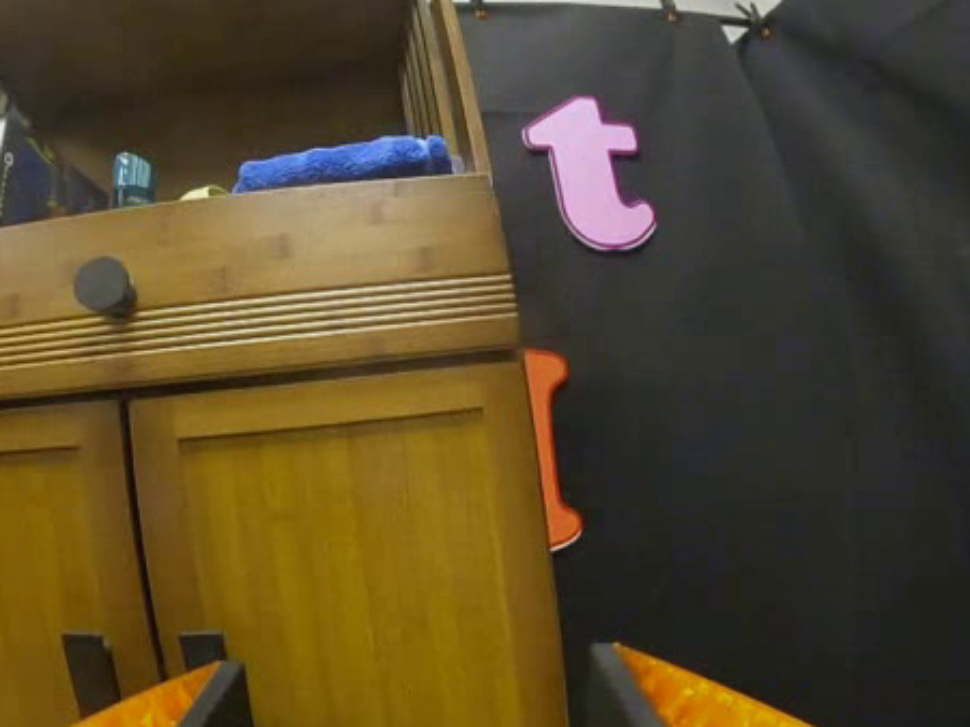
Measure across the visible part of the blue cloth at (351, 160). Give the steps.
Real span ≈ 16.3 cm
Endpoints: (240, 171), (446, 152)
Span in the image = √((446 - 240)² + (171 - 152)²) = 207 px
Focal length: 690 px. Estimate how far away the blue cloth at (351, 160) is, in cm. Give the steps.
Distance from the camera = focal length · real span / span in the image = 690 · 16.3 / 207 = 54.3 cm
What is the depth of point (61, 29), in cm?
67.9
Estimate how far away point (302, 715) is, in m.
0.42
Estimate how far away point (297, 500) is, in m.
0.44
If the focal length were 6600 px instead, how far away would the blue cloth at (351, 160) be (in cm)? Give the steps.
Distance from the camera = focal length · real span / span in the image = 6600 · 16.3 / 207 = 519.7 cm
